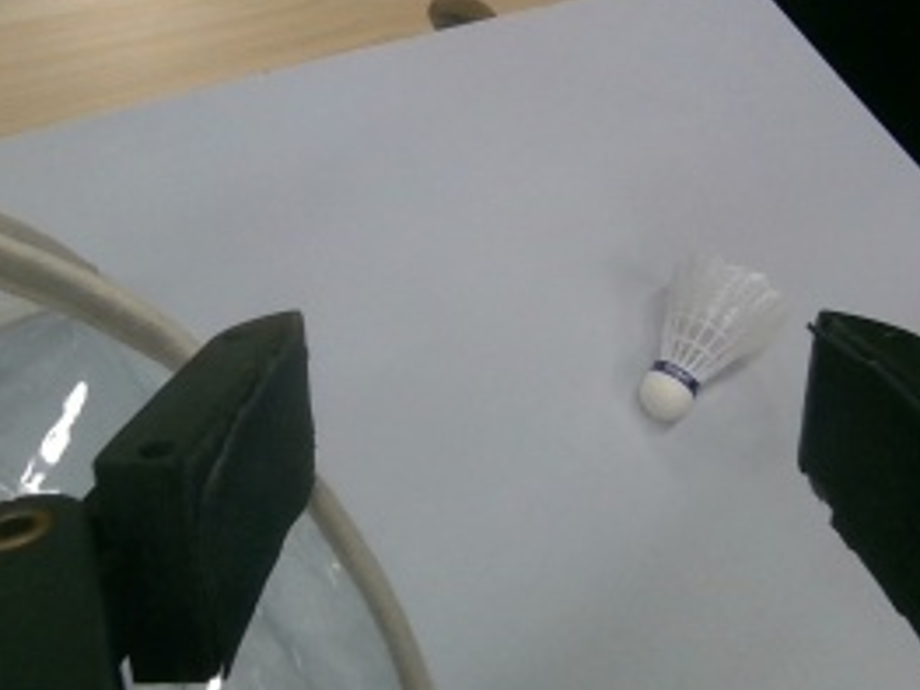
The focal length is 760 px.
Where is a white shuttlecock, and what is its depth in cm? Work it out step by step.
Position in the image: (725, 309)
Edge pixels: (687, 411), (739, 266)
Size in pixels = sqrt((739 - 687)^2 + (411 - 266)^2) = 154 px
True size: about 7.4 cm
Distance = focal length * true size / size in pixels = 760 * 7.4 / 154 = 36.5 cm
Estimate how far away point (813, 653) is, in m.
0.344
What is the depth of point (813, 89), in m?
0.550
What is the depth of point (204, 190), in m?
0.348
